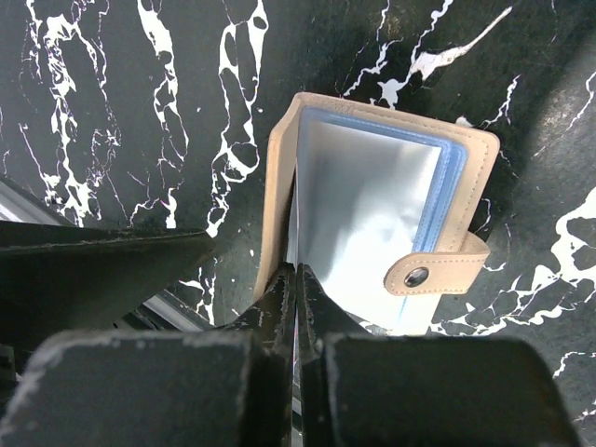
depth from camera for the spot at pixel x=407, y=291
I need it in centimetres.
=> 13.9 cm
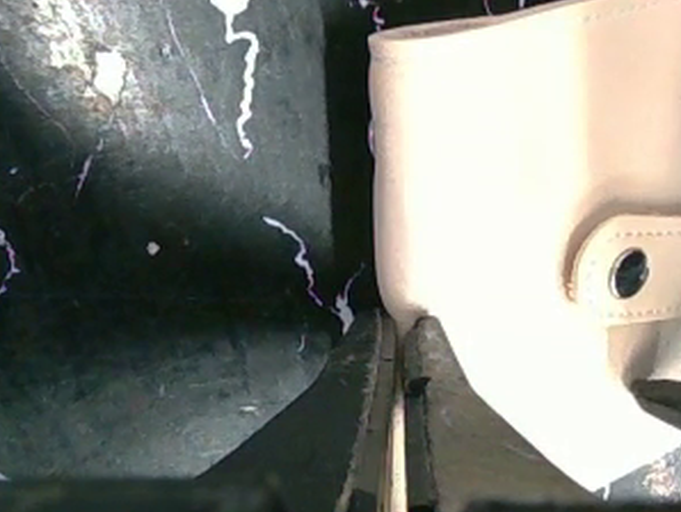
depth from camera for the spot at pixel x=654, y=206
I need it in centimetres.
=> 16.4 cm
